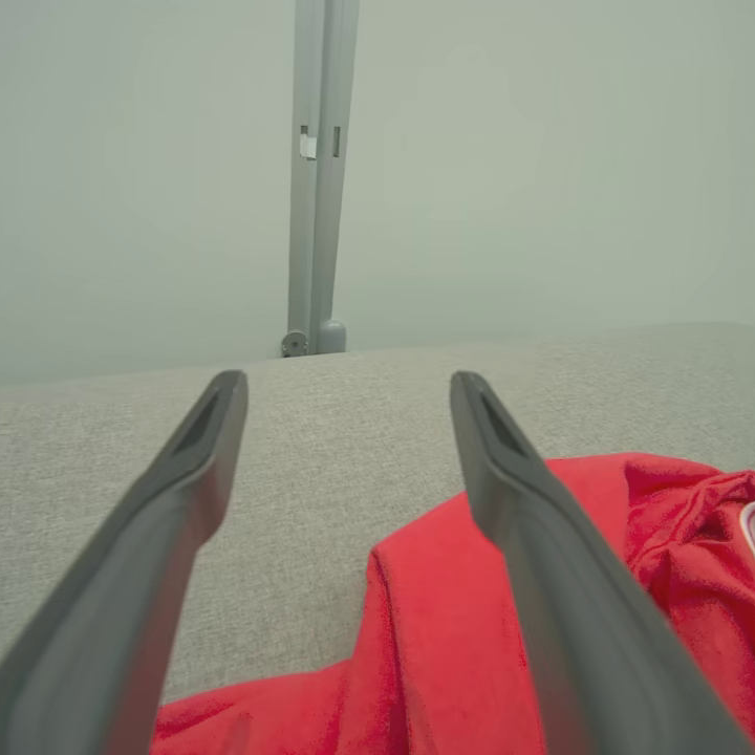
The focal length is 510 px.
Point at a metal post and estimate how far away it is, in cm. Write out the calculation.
Location: (317, 178)
Edge pixels: (291, 177), (343, 179)
Apparent size = √((343 − 291)² + (179 − 177)²) = 52 px
True size ≈ 6.6 cm
Distance from the camera = focal length × true size ÷ apparent size = 510 × 6.6 ÷ 52 = 64.7 cm
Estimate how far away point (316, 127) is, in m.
0.587
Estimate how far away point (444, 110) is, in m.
0.626
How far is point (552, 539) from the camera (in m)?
0.069
